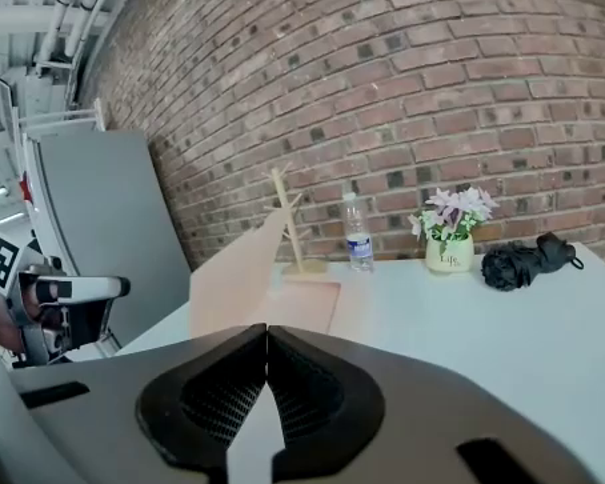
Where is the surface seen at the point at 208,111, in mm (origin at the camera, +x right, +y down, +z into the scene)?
(-347, -503, 616)

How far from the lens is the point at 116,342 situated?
0.553m

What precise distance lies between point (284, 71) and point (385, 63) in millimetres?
291

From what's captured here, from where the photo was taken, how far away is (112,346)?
1.752 feet

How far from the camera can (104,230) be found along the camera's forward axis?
552 mm

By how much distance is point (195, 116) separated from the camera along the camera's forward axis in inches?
25.42

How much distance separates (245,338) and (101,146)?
0.987 metres

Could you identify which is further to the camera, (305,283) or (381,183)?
(305,283)

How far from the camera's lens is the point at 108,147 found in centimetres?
54.2

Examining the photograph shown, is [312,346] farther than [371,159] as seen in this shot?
No

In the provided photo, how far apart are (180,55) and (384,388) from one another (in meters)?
1.095

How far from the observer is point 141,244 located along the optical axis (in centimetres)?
70.6

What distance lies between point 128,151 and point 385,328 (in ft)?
3.669

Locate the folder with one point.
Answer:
(260, 283)

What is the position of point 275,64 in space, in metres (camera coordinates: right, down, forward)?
(-0.064, -0.542, 0.478)

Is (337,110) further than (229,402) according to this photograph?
Yes

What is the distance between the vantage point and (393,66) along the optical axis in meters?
0.392

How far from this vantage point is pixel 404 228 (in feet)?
1.850
